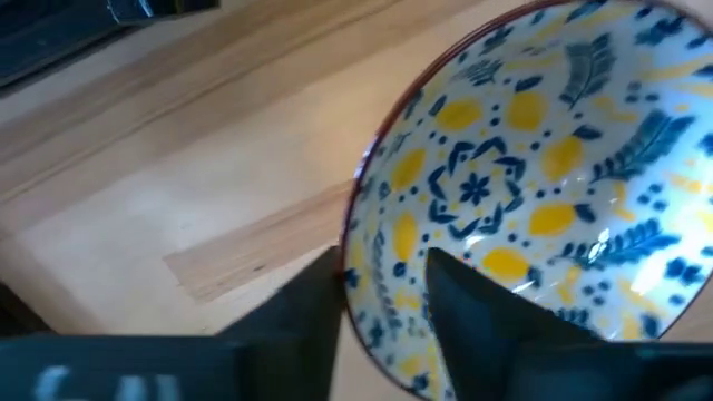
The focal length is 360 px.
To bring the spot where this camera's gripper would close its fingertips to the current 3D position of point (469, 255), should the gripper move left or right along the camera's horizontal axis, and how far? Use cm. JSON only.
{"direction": "right", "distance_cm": 3.3}

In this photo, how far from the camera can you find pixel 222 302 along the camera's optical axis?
0.145m

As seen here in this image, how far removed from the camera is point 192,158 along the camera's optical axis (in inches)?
4.93

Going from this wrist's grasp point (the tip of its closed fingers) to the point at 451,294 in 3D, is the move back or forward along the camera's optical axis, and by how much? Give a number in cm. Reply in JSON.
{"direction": "back", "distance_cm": 2.5}

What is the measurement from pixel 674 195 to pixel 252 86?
139mm

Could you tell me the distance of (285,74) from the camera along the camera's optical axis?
122 millimetres

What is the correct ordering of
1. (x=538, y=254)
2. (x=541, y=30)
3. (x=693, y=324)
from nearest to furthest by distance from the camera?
(x=541, y=30)
(x=538, y=254)
(x=693, y=324)

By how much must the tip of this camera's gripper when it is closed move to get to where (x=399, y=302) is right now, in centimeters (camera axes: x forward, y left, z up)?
(1.0, -0.3, -1.4)

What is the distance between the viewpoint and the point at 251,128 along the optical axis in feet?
0.412

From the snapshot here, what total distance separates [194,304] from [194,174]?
0.054 metres

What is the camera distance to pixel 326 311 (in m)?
0.073

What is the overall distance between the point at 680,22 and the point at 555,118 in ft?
0.133

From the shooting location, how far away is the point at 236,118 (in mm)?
124

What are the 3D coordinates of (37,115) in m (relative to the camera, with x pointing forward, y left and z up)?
(0.112, 0.101, 0.028)

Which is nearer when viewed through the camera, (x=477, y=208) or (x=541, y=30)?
(x=541, y=30)

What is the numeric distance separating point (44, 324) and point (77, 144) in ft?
0.233

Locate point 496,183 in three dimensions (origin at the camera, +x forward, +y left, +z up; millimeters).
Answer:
(136, -52, 8)

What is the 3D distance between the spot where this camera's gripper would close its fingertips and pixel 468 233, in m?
0.045

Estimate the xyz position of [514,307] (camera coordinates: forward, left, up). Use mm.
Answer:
(69, -30, -20)

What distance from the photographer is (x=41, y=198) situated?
0.121m

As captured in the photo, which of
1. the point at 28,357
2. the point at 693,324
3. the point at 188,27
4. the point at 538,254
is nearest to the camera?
the point at 28,357

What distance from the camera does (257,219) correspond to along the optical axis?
137 millimetres

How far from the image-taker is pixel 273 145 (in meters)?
0.129

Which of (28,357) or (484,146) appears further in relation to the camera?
(484,146)

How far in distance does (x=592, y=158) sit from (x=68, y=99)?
174mm

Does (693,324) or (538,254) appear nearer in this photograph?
(538,254)

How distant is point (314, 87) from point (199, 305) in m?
0.096
